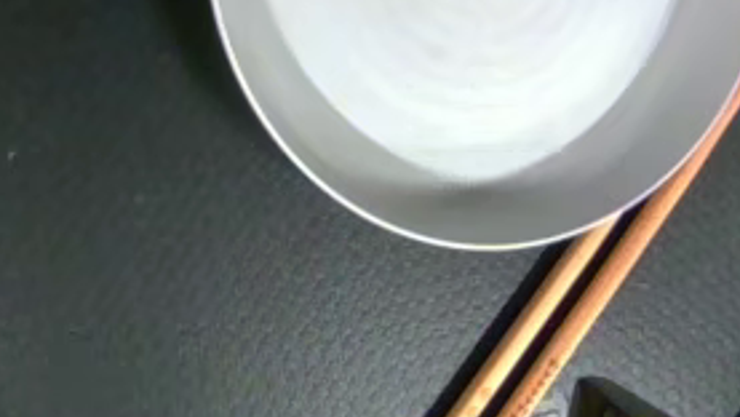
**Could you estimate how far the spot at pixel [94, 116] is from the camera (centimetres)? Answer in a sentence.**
From the viewpoint of this photo, the spot at pixel [94, 116] is 23.6 centimetres away.

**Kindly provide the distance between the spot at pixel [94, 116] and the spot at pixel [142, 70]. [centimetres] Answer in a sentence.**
The spot at pixel [94, 116] and the spot at pixel [142, 70] are 1.9 centimetres apart.

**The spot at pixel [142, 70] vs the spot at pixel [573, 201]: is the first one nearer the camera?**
yes

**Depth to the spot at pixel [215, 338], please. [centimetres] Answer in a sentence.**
Seen from the camera, the spot at pixel [215, 338] lies at a depth of 26.4 centimetres.

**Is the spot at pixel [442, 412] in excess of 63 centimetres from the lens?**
no

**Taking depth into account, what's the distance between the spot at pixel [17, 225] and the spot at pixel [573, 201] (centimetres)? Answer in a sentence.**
The vector from the spot at pixel [17, 225] to the spot at pixel [573, 201] has a length of 17.8 centimetres.

